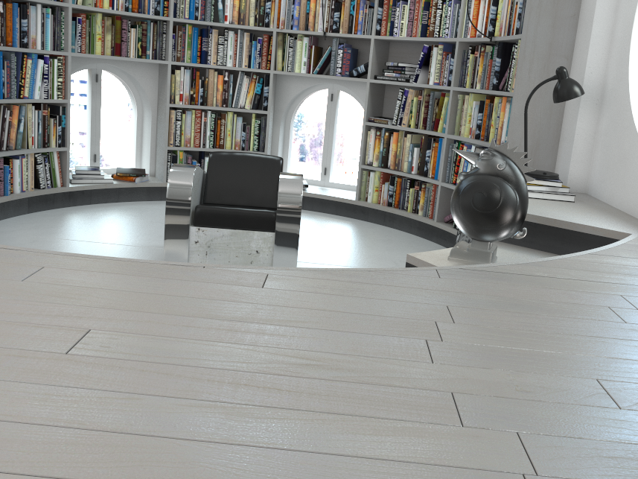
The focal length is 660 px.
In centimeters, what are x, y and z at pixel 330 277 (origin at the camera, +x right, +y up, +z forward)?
(3, -11, 200)

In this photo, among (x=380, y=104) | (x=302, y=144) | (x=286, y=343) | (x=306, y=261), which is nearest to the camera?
(x=286, y=343)

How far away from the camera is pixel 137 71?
19.9 ft

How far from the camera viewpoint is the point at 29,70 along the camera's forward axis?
500 centimetres

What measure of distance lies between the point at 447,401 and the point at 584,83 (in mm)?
3330

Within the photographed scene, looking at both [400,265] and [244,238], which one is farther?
[400,265]

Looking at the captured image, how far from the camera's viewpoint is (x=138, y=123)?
6.38 m

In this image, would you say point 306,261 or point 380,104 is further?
point 380,104

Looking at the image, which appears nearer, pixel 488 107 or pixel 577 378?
pixel 577 378

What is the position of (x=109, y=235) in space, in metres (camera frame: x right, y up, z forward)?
(-1.53, 0.03, 4.83)

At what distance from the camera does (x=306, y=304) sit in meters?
1.75

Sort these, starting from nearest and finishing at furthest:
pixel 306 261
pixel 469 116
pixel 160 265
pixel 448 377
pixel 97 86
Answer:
pixel 448 377
pixel 160 265
pixel 306 261
pixel 469 116
pixel 97 86

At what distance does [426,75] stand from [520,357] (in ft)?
14.6

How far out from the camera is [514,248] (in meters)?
3.31

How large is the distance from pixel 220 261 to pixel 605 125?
249 cm

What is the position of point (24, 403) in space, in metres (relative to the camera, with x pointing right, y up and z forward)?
(-0.50, -0.28, 1.15)

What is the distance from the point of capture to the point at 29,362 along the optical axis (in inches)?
51.1

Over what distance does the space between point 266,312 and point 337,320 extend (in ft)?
0.59

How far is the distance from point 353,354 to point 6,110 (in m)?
4.37

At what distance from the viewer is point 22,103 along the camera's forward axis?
5.18 meters

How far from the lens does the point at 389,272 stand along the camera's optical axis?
2103mm

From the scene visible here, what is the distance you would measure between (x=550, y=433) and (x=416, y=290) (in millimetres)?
780

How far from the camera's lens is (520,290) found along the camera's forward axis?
6.67 ft
